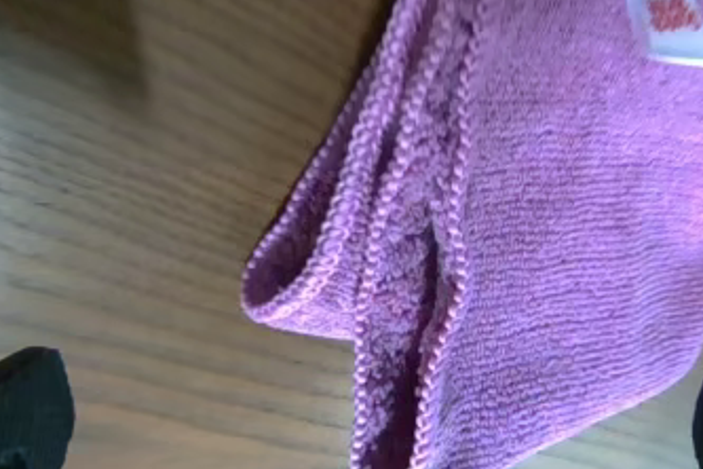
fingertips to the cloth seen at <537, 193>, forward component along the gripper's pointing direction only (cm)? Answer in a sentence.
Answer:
The fingertips would draw level with the cloth seen at <537, 193> after a forward move of 6.2 centimetres.
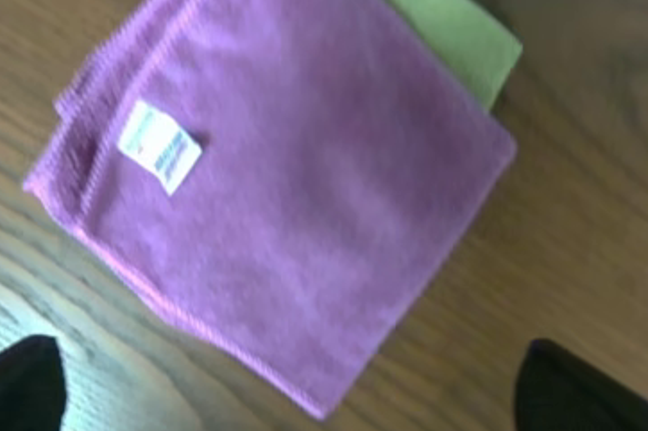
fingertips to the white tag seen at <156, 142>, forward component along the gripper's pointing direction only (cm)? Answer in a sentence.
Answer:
The fingertips would draw level with the white tag seen at <156, 142> after a forward move of 13.1 centimetres.
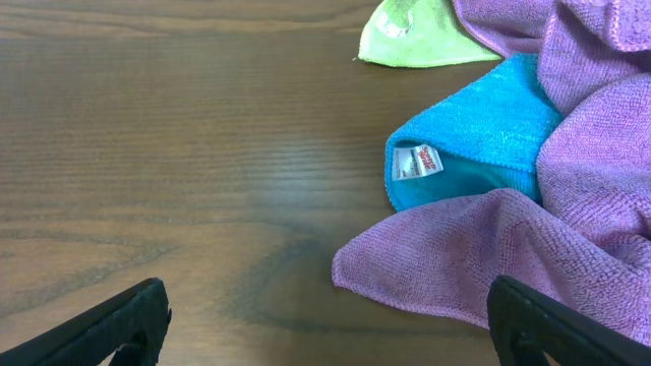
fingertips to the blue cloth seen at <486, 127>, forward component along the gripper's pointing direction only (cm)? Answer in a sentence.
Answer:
The fingertips would draw level with the blue cloth seen at <486, 127> after a forward move of 12.5 centimetres.
